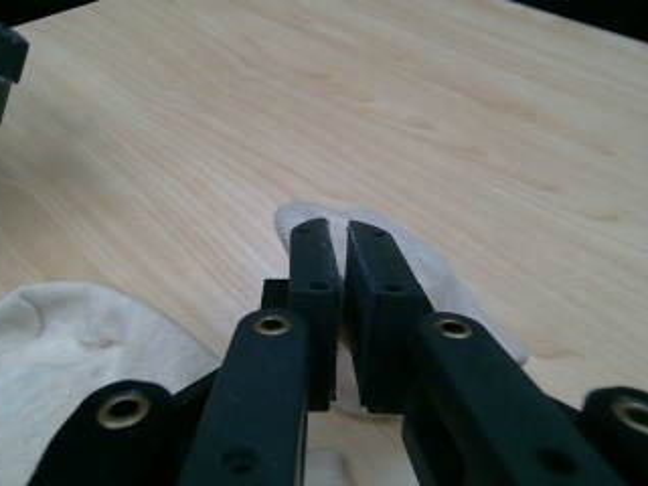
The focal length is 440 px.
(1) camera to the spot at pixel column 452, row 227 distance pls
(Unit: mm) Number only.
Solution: 234
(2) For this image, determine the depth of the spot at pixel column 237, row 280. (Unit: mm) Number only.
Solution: 205
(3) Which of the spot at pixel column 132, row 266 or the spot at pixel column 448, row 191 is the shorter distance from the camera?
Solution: spot at pixel column 132, row 266
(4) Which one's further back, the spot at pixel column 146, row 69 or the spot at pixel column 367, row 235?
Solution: spot at pixel column 146, row 69
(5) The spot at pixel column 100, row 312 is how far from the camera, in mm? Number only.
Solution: 187
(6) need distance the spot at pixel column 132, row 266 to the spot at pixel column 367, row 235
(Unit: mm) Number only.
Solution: 152
